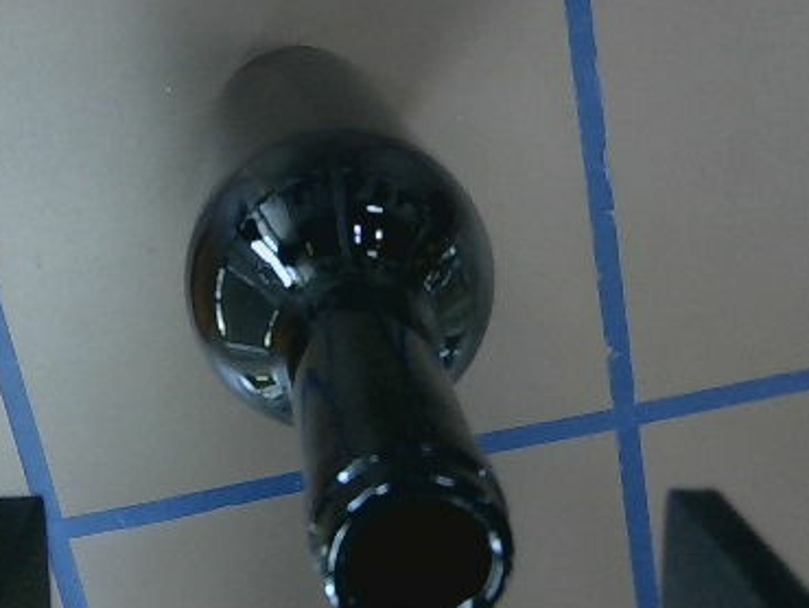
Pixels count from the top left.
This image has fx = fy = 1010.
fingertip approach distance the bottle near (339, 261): 5.5 cm
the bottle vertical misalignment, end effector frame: 2.9 cm up
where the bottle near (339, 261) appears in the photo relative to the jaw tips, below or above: above
